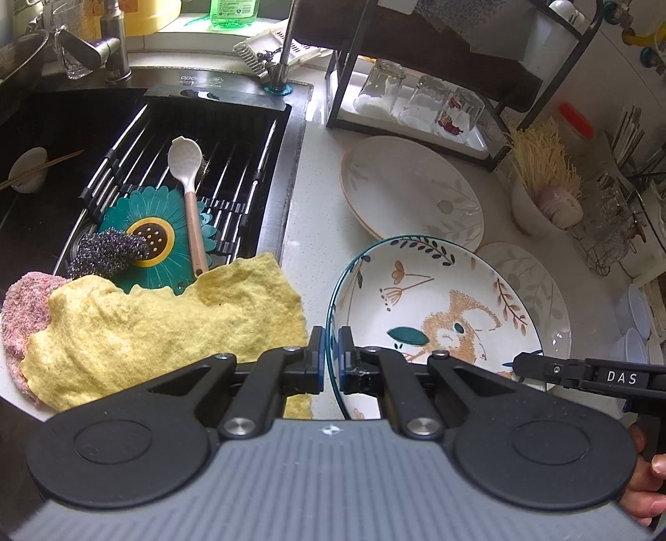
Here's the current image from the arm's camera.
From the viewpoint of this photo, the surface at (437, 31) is 31 cm away.
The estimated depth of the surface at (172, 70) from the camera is 41 cm.
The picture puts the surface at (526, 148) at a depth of 36 cm.
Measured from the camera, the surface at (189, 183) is 38 cm away.
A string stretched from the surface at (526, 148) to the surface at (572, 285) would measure 24 cm.
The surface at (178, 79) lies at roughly 40 cm from the camera.
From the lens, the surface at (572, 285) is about 41 cm away.
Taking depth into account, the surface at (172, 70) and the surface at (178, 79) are 4 cm apart.
